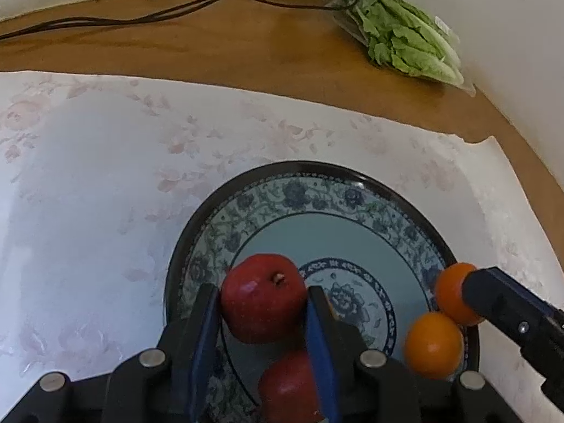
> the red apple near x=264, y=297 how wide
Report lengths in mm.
approximately 30 mm
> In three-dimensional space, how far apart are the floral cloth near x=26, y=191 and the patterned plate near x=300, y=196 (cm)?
approximately 15.1 cm
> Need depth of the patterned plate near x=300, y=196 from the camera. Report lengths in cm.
approximately 19.0 cm
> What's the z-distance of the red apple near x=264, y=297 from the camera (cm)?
approximately 10.7 cm
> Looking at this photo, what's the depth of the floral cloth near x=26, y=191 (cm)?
approximately 14.6 cm
